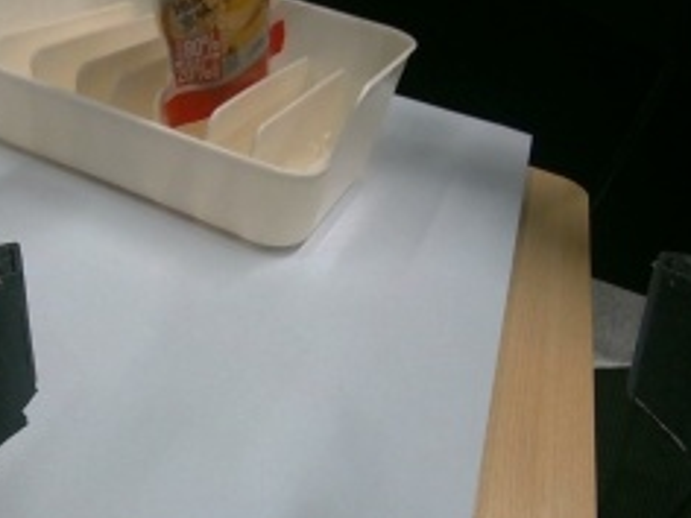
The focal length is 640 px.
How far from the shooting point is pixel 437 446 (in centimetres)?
24.3

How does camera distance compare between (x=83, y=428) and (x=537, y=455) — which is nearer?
(x=83, y=428)

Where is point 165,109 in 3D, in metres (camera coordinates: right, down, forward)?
(-0.088, -0.073, 0.302)

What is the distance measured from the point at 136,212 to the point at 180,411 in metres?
0.132

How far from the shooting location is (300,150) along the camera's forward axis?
1.123ft

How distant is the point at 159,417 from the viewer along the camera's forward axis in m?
0.219

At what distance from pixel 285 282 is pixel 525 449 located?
0.125 m

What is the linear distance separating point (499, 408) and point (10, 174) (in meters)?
0.269

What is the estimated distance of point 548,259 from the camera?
41.0 centimetres

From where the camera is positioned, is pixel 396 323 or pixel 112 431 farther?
pixel 396 323

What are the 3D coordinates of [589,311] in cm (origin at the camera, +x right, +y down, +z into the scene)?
(13.4, 2.9, 37.0)

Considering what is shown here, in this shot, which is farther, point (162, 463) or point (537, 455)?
point (537, 455)

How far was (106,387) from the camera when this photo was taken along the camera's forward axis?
22.3 cm

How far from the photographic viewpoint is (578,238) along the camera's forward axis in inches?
17.50

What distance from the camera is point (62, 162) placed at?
0.326 meters

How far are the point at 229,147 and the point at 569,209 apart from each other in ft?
0.906

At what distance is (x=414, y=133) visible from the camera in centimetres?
49.5

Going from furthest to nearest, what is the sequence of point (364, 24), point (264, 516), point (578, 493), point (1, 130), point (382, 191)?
point (382, 191) → point (364, 24) → point (1, 130) → point (578, 493) → point (264, 516)

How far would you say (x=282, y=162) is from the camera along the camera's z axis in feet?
1.068

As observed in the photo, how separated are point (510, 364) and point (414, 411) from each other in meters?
0.078

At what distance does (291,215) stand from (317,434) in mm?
112

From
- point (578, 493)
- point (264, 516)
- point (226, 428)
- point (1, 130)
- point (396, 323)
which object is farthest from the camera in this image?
point (1, 130)

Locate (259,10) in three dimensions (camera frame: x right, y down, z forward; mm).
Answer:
(-43, -124, 310)
